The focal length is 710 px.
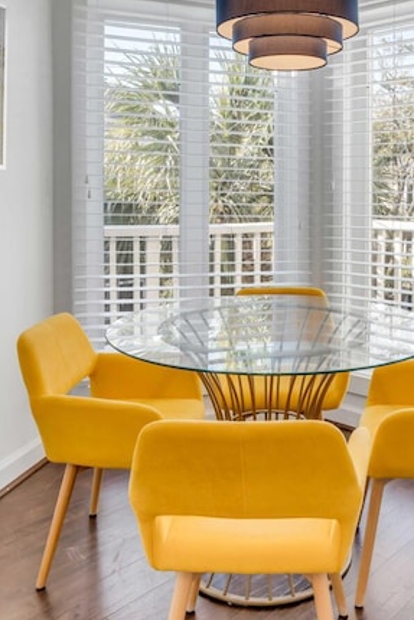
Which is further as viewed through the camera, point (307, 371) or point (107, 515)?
point (107, 515)

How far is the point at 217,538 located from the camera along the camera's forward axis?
176 cm

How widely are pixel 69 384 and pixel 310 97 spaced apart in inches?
85.5

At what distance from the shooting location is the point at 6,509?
10.4 ft

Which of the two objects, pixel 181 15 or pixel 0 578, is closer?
pixel 0 578

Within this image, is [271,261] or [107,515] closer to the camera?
[107,515]

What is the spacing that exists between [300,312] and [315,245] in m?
1.21

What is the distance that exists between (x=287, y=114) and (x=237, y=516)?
268 centimetres

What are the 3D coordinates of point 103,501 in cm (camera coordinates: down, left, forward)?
(76, 40, 315)

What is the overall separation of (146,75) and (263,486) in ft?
8.23

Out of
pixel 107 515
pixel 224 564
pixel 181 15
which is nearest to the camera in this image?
pixel 224 564

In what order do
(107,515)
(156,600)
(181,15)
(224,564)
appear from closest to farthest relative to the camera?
1. (224,564)
2. (156,600)
3. (107,515)
4. (181,15)

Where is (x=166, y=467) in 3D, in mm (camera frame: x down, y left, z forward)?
(327, 77, 1611)

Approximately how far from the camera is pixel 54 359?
8.09ft

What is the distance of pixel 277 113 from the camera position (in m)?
3.78

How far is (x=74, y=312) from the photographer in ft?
11.9

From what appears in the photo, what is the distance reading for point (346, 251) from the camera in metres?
3.78

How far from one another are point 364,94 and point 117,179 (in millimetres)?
1349

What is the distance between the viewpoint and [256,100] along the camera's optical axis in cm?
373

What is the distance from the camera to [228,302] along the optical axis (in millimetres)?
3072

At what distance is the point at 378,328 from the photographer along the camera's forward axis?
2.48 m

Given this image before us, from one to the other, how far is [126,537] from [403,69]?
2.43 metres

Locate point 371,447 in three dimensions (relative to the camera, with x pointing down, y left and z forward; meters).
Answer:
(0.39, -0.48, 2.08)
